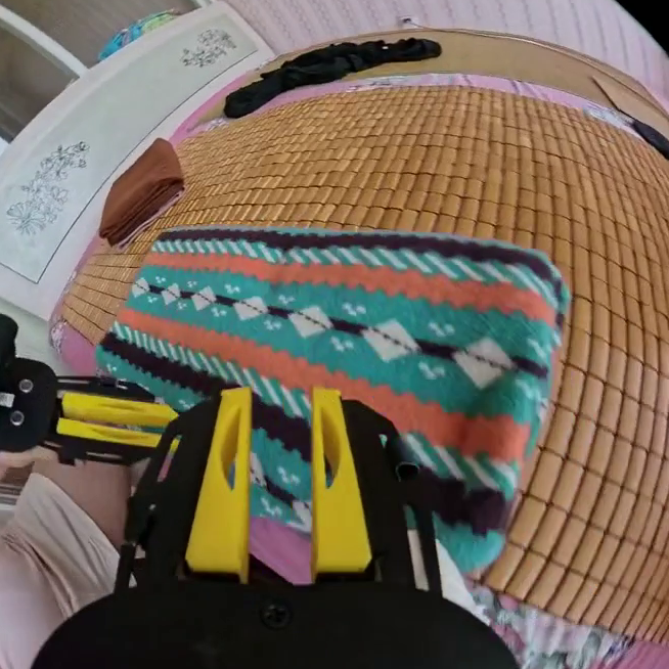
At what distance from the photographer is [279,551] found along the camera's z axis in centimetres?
21.8

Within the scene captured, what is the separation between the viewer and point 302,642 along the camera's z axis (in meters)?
0.030

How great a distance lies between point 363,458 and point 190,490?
52mm

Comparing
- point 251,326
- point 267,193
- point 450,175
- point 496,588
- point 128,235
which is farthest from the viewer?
point 128,235

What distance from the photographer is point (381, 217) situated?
375 mm

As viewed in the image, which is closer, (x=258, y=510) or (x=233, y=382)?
(x=258, y=510)

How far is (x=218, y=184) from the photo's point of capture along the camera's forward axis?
0.569 metres

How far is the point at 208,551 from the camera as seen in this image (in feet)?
0.157

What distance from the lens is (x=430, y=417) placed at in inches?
7.53

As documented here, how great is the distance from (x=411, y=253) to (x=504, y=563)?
10.42 inches

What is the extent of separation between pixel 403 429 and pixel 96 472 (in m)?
0.479

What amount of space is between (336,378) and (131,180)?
2.639 ft

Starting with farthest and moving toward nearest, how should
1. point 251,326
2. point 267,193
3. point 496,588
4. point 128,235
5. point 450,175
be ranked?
1. point 128,235
2. point 267,193
3. point 450,175
4. point 251,326
5. point 496,588

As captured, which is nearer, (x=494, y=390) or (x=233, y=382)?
(x=494, y=390)

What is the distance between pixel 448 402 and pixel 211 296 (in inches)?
10.55

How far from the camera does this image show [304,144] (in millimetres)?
529

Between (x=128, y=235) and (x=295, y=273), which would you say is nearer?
(x=295, y=273)

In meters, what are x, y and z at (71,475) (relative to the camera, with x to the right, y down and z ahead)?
(-0.416, 0.209, 0.285)

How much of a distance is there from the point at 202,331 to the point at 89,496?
0.335 m

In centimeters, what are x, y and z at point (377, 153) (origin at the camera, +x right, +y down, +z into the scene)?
(8.3, -30.2, 44.1)

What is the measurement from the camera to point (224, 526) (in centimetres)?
5.5

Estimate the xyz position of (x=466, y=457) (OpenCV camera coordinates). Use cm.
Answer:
(9.1, 7.6, 16.9)

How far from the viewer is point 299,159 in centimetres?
50.5
